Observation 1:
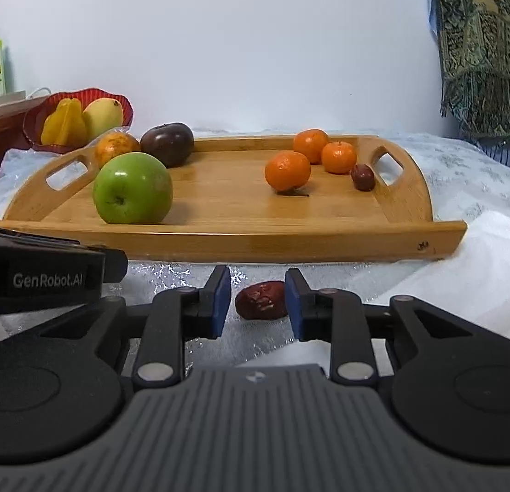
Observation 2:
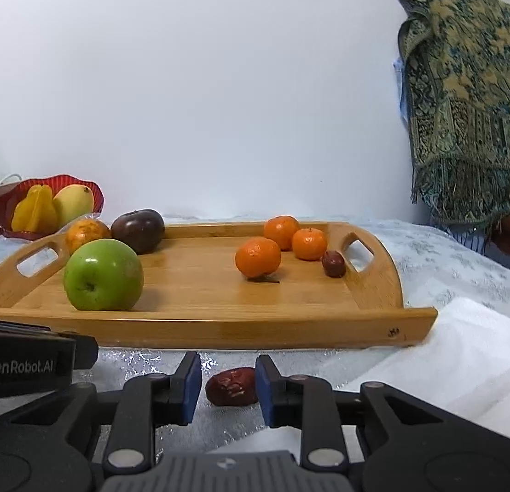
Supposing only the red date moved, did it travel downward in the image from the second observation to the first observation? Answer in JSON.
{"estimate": "no"}
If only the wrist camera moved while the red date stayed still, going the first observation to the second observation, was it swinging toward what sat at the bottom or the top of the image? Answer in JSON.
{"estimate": "the top"}
